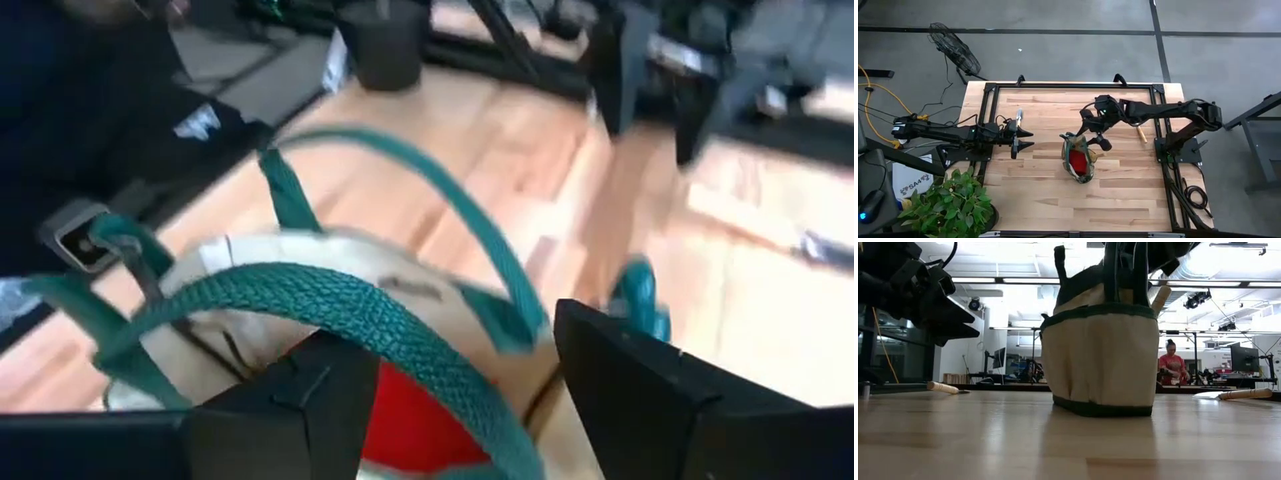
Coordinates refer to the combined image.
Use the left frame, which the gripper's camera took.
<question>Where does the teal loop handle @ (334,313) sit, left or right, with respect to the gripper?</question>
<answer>Left.</answer>
